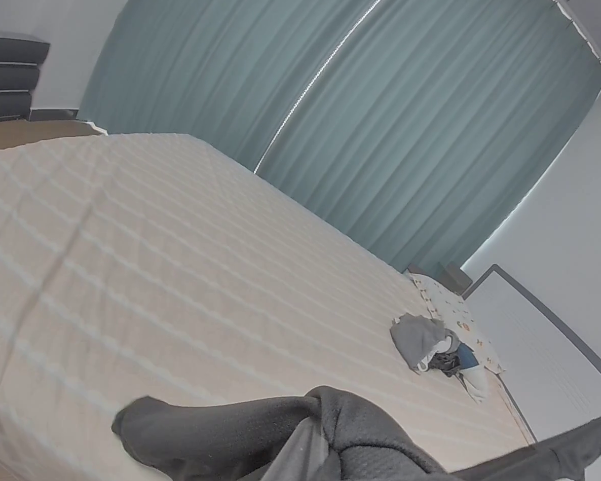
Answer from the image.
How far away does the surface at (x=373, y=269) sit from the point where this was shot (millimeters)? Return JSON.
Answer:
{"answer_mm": 1274}
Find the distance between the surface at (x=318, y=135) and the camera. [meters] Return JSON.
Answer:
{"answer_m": 1.722}
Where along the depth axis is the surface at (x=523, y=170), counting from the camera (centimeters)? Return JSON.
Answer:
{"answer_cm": 156.9}
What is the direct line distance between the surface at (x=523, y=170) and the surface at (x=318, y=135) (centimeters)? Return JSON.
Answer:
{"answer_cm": 154.3}
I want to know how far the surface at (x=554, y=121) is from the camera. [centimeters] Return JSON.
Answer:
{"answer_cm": 139.9}
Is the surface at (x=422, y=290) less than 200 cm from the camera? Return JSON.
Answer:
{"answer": true}
